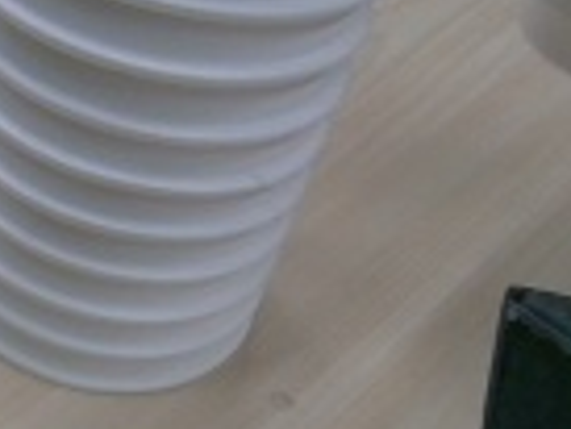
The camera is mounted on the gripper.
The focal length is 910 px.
Input: When you look at this picture and think about how far things are from the camera, which would you say is nearer, the surface at column 260, row 114 or the surface at column 339, row 368?
Output: The surface at column 260, row 114.
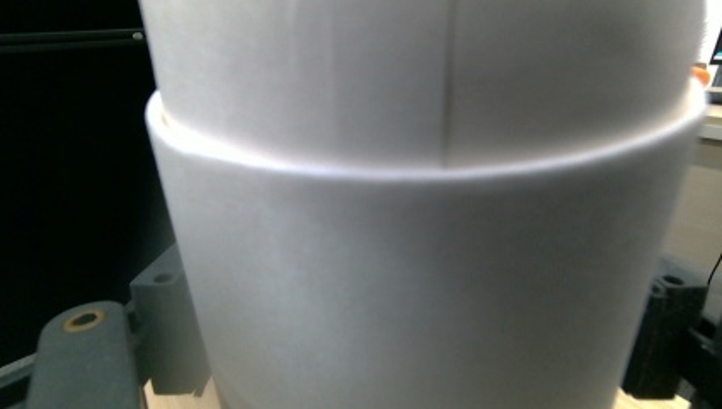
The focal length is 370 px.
Input: When you look at this picture and think about how far things are from the camera, which would you say is nearer, the surface at column 685, row 213 or the surface at column 58, row 234?
Output: The surface at column 58, row 234.
